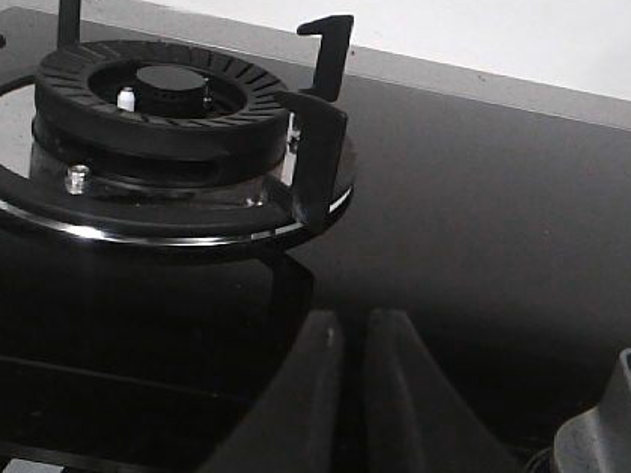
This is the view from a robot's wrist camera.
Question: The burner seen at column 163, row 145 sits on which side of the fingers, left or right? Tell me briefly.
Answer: I'm going with left.

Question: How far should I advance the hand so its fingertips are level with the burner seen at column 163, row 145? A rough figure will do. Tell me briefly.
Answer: Around 0.17 metres forward.

